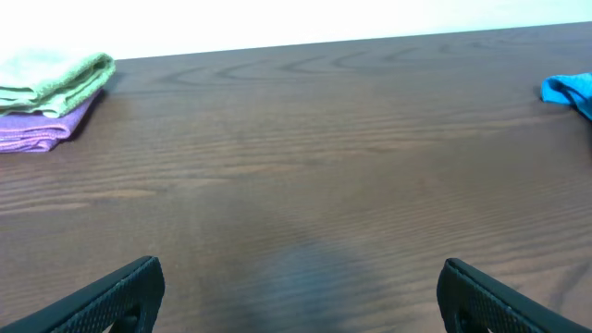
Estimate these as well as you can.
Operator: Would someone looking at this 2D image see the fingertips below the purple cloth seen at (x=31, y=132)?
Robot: yes
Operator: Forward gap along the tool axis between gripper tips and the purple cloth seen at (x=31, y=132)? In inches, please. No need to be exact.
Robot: 10 in
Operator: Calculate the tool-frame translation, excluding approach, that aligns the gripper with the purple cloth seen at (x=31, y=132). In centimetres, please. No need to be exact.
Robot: 31 cm left; 4 cm down
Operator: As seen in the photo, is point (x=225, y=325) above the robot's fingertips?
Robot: no
